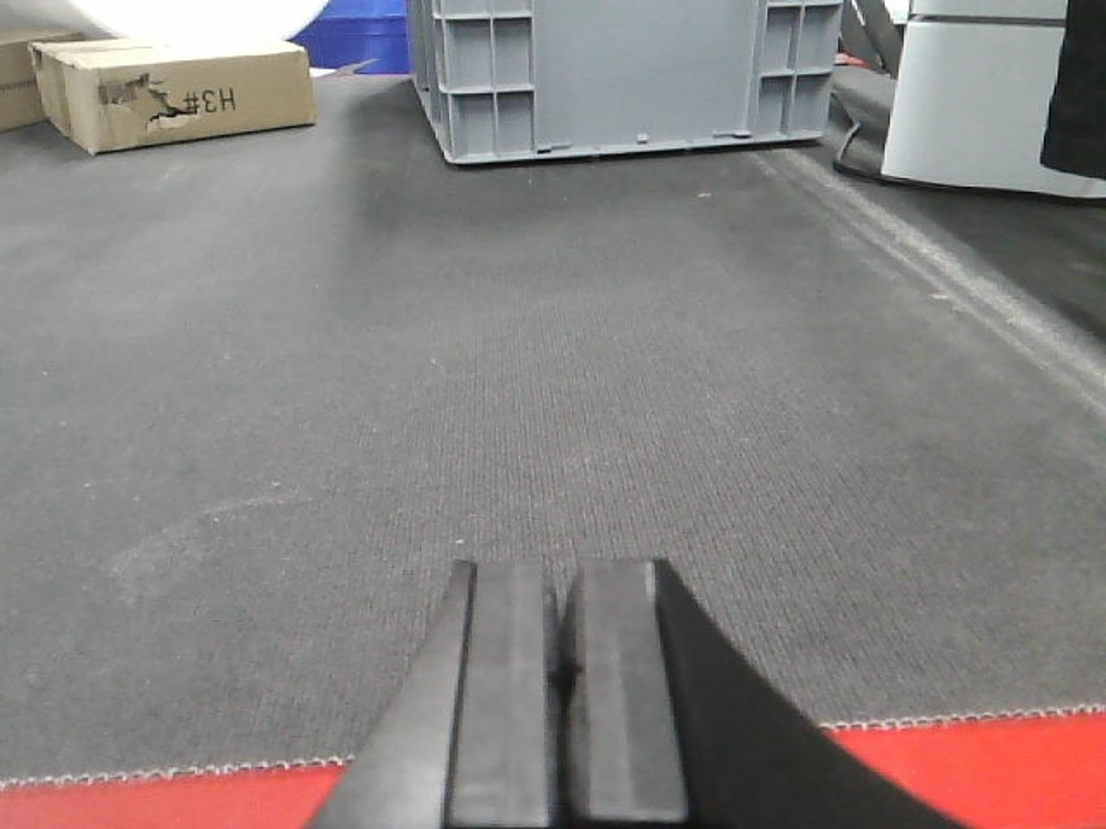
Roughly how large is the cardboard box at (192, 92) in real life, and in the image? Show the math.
Actual size ≈ 30.4 cm
Edge pixels: (42, 99), (312, 87)
Size in the image = √((312 − 42)² + (99 − 87)²) = 270 px
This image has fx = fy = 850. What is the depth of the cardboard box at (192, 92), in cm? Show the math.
Distance = focal length × actual size / size in the image = 850 × 30.4 / 270 = 95.7 cm
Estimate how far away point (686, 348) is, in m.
0.47
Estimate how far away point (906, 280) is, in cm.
54.7
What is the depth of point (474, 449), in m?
0.39
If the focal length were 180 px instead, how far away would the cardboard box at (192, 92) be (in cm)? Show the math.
Distance = focal length × actual size / size in the image = 180 × 30.4 / 270 = 20.3 cm
